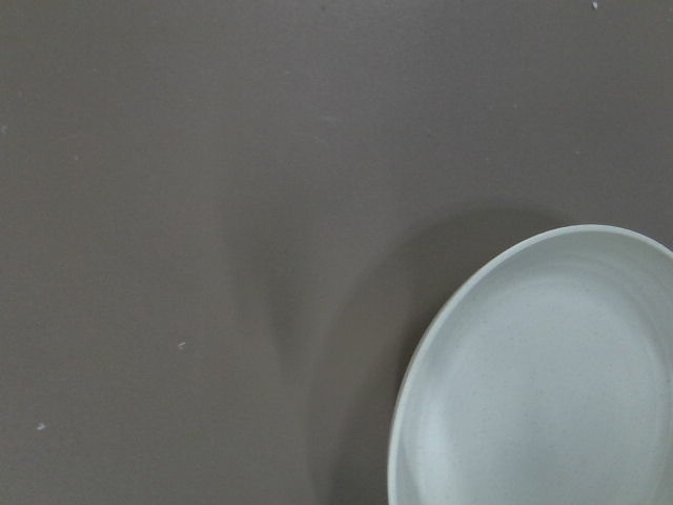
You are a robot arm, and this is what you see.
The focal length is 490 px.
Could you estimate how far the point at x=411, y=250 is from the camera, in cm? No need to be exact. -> 22 cm
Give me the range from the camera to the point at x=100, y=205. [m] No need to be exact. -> 0.18 m
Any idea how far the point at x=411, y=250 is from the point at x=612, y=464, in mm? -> 164 mm
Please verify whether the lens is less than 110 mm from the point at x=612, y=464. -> No
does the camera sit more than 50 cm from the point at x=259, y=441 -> No
